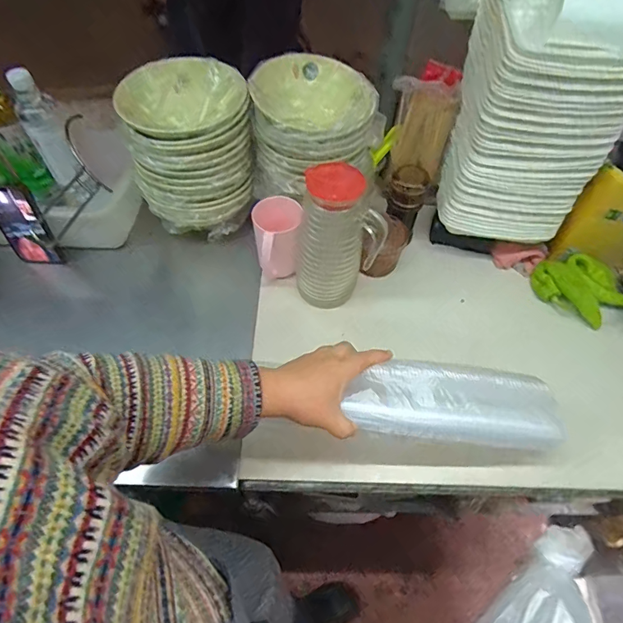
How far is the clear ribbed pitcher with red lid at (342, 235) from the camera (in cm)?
62.2
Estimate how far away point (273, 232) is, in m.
0.638
